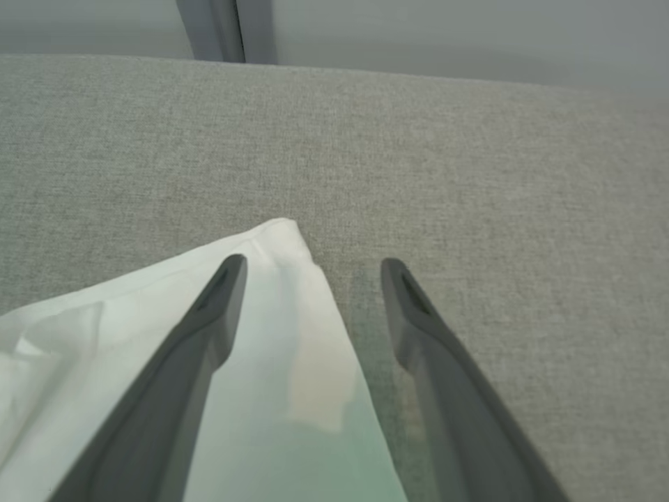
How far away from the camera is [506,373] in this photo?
12.5 centimetres

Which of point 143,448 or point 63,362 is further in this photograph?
point 63,362

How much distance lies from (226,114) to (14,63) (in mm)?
112

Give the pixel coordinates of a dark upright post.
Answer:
(221,28)

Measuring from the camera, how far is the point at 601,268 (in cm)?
14.3

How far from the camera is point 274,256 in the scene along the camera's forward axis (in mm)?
128

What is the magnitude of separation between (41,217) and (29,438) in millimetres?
78

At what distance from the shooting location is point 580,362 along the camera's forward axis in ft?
0.426

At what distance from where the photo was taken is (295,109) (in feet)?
0.505

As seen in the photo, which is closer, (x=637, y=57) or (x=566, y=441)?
(x=566, y=441)

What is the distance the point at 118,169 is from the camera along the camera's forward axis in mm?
132

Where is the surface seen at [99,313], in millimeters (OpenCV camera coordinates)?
(-82, 22, 113)

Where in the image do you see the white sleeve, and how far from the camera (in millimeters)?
(116, 348), 111 millimeters

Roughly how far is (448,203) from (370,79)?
7.5cm

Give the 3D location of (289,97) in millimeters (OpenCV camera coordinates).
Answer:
(-21, -72, 157)

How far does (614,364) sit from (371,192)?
11.4 centimetres

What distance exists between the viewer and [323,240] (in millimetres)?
132

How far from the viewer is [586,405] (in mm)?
125

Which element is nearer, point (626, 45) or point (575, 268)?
point (575, 268)
